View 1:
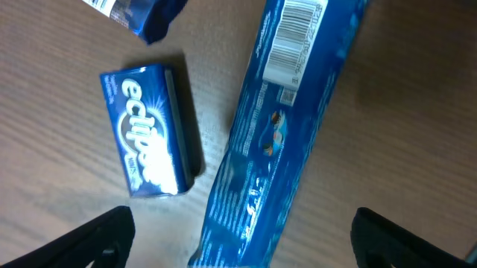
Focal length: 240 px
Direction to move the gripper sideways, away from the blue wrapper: right.
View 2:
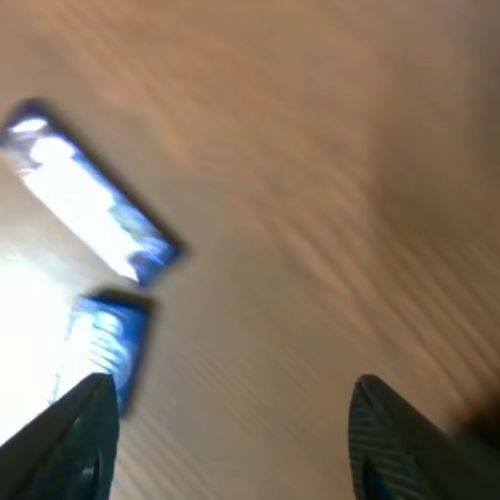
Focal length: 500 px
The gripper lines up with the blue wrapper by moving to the left.
